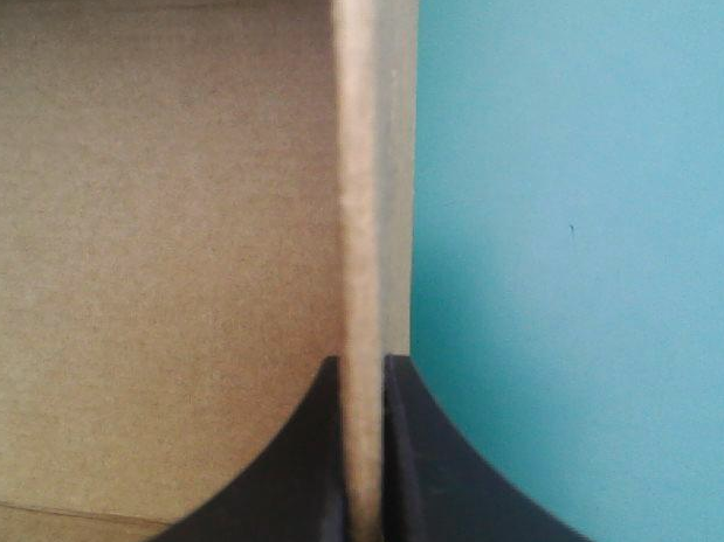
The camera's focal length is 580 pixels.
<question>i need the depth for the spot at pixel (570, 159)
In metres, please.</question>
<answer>Somewhere near 0.329 metres.</answer>
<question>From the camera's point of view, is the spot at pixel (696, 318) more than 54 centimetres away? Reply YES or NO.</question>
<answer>NO</answer>
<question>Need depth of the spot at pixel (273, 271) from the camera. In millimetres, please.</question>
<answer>171 millimetres, roughly.</answer>
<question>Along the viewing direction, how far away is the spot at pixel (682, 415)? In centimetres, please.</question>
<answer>Its depth is about 29.8 centimetres.</answer>
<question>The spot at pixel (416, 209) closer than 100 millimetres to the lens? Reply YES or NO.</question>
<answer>NO</answer>
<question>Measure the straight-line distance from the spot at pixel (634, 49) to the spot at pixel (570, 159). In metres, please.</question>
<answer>I get 0.074 metres.</answer>
